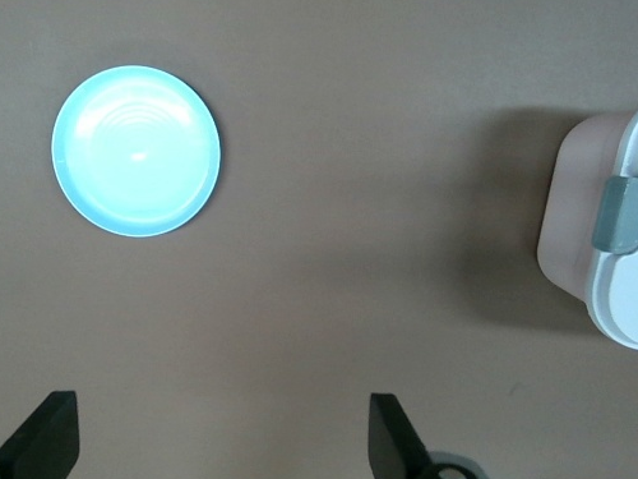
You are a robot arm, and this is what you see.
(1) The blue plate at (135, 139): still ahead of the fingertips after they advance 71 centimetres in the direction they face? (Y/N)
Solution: N
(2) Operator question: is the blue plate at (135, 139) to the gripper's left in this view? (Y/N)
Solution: Y
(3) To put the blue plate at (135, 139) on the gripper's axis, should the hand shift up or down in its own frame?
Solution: up
